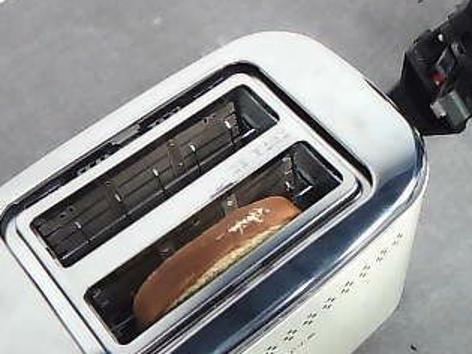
[INFO] the bread at pixel (250, 224) measured length: 96 mm
